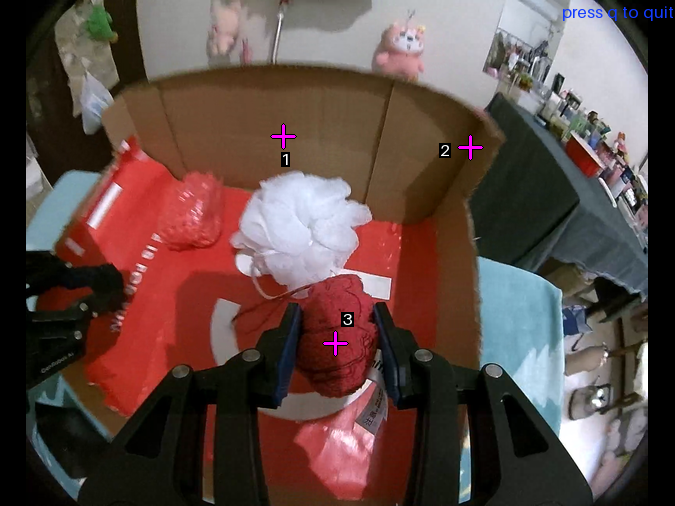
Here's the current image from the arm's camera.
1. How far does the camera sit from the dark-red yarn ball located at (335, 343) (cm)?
approx. 9.7 cm
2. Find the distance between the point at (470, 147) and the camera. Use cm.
approx. 14.4 cm
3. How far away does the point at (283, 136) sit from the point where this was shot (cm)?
approx. 18.1 cm
